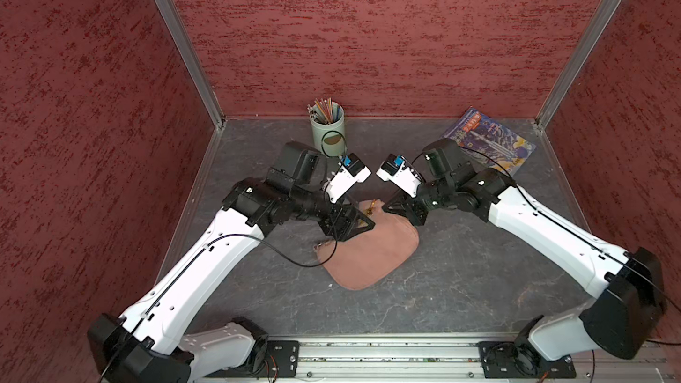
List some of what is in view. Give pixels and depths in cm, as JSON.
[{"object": "coloured pencils bundle", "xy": [321, 108], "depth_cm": 106.5}]
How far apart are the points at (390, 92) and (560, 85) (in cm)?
56.4
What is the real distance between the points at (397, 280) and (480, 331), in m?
0.223
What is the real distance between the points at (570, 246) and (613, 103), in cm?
65.4
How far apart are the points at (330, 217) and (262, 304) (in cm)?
38.9
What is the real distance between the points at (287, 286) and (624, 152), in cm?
93.9
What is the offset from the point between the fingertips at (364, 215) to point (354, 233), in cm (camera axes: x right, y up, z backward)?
-1.9, -2.1, 6.2
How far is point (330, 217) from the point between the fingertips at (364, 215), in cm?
10.4
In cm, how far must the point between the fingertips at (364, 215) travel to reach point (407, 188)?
10.5
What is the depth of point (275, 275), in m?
0.879
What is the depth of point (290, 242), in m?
0.931
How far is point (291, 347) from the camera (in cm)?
77.1
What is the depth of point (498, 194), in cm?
54.7
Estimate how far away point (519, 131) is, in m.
1.201
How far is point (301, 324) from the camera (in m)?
0.810
